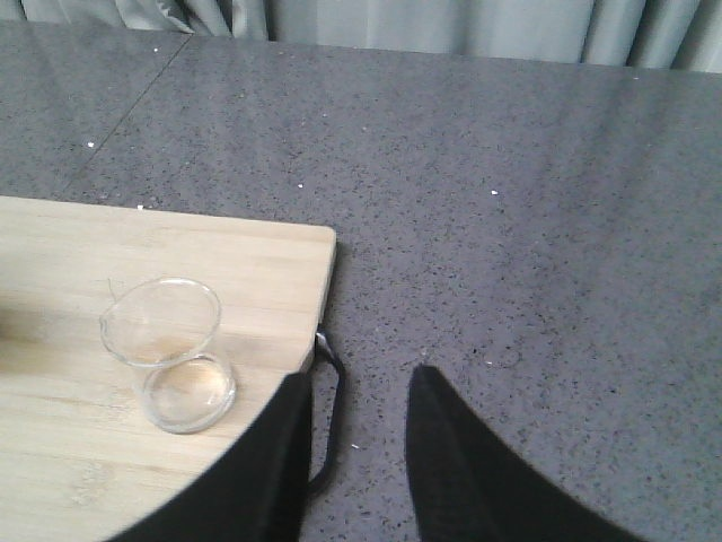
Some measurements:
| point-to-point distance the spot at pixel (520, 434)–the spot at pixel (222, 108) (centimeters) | 38.7 |
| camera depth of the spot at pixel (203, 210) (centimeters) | 41.1 |
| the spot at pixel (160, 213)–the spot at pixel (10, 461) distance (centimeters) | 17.7 |
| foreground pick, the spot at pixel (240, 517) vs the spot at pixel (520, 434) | spot at pixel (240, 517) |
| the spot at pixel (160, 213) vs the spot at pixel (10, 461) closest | spot at pixel (10, 461) |
